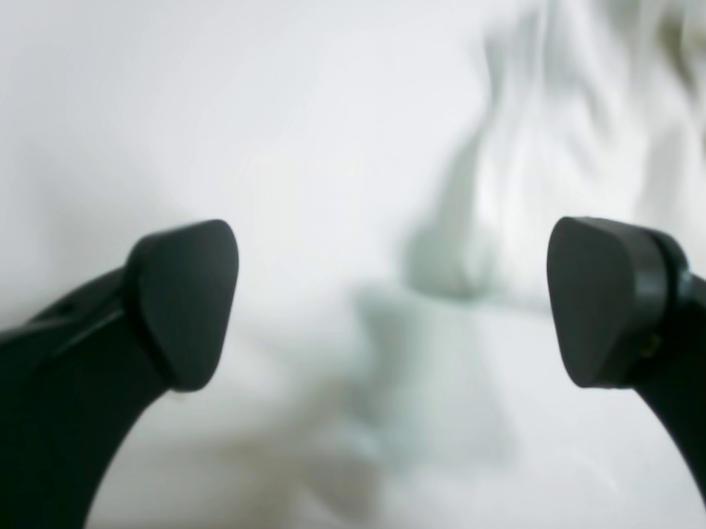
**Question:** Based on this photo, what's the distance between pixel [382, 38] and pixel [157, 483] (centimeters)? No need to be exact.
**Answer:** That's roughly 19 cm.

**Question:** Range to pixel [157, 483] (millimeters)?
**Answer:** It's about 143 mm away.

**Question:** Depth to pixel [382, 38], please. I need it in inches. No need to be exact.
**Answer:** Around 7 in.

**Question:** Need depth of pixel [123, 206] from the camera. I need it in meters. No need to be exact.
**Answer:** I'd estimate 0.17 m.

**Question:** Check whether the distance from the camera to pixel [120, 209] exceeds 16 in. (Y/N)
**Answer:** N.

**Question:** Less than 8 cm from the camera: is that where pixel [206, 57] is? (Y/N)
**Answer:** N.

